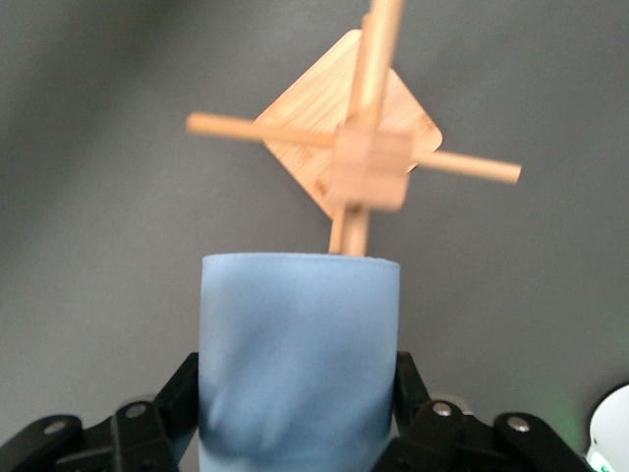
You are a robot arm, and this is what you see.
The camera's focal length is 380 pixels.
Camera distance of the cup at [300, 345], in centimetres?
10.8 cm
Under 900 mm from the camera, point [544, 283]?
yep
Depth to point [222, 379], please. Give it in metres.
0.115 m
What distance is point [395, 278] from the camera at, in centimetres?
12.8 cm
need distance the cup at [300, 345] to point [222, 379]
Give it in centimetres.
2.8 cm
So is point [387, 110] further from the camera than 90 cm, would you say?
nope
